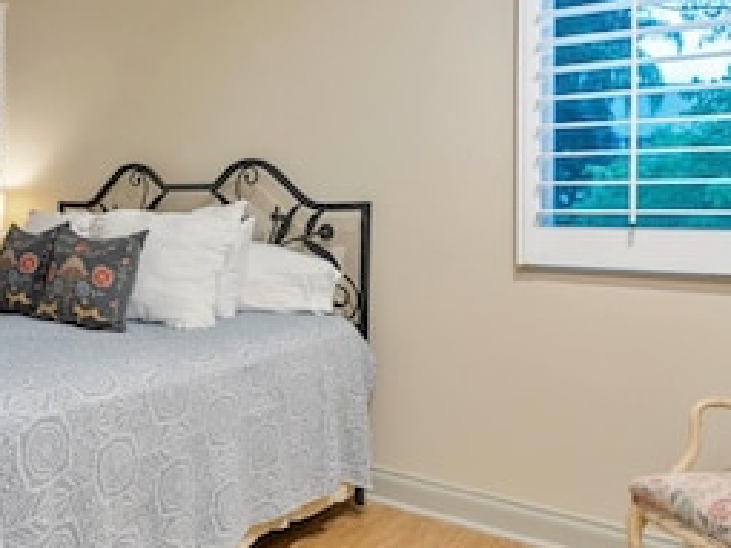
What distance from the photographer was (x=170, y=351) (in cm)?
244

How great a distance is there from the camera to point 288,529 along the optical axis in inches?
125

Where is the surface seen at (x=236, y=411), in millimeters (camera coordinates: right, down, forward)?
(-402, 420, 2501)

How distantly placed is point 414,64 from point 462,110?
0.28 metres

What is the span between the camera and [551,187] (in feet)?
10.3

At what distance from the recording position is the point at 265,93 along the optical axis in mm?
3655

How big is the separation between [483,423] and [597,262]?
29.1 inches

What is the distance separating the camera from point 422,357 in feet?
11.2

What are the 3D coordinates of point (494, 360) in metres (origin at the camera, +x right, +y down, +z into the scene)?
(0.44, 0.31, 3.29)

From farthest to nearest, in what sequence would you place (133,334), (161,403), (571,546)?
(571,546) → (133,334) → (161,403)

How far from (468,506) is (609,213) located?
1204mm

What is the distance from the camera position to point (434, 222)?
334 centimetres

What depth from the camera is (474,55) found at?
3208mm

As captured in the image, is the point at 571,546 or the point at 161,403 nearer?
the point at 161,403

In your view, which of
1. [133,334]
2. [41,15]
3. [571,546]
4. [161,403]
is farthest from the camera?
[41,15]

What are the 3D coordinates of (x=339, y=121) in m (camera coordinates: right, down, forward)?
(-0.12, -0.65, 3.49)

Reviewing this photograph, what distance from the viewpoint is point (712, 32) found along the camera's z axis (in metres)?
2.85

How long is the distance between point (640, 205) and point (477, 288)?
0.63 metres

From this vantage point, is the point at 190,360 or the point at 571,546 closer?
the point at 190,360

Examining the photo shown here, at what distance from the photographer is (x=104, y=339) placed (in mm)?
2515

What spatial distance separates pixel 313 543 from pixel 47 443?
151 centimetres

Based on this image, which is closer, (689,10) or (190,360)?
(190,360)

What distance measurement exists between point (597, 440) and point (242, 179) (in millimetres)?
1758
